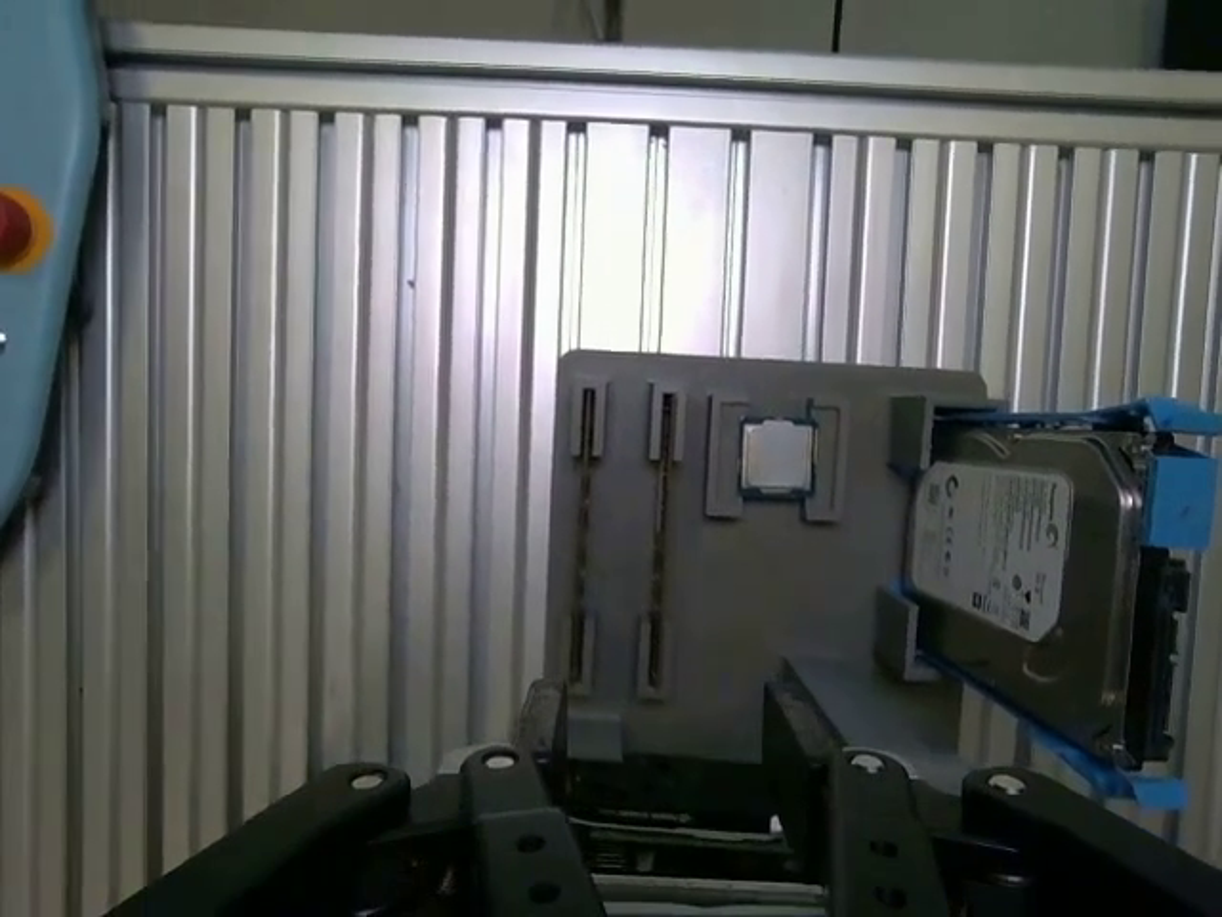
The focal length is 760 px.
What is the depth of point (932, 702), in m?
0.370
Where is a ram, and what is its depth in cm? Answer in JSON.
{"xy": [659, 533], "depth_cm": 35.8}
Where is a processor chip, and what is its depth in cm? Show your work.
Pixel: (778, 461)
Opposite edges: (778, 421), (778, 495)
Size in pixels = 495 - 421 = 74 px
Real size ~ 3.4 cm
Depth = focal length * real size / size in pixels = 760 * 3.4 / 74 = 34.9 cm
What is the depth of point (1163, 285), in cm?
36.6
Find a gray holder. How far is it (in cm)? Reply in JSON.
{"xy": [766, 574], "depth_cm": 36.3}
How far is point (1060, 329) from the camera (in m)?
0.367
